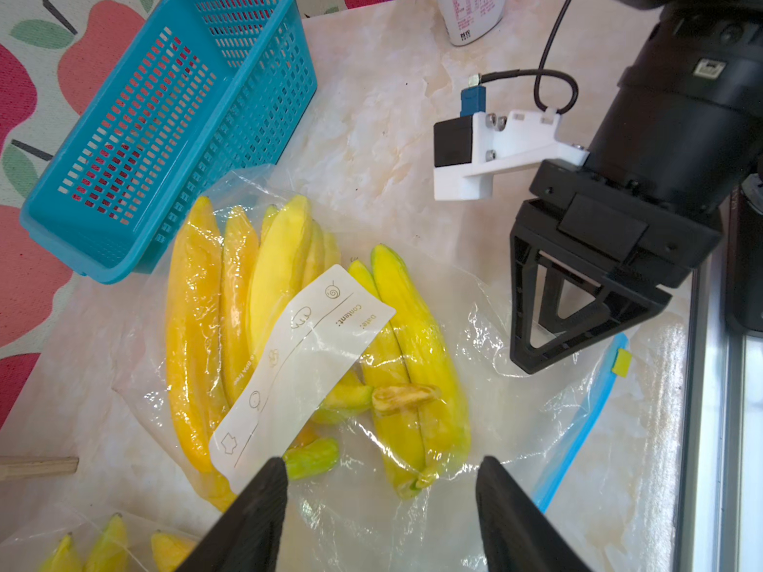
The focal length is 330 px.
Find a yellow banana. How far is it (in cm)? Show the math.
Position in the image: (193, 293)
Endpoints: (190, 211), (199, 470)
Span in pixels = √((199 − 190)² + (470 − 211)²) = 259 px
Actual span ≈ 16.8 cm
Distance from the camera = focal length × actual span / span in pixels = 330 × 16.8 / 259 = 21.4 cm
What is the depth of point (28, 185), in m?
0.46
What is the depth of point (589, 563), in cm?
19.1
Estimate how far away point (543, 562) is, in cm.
6.0
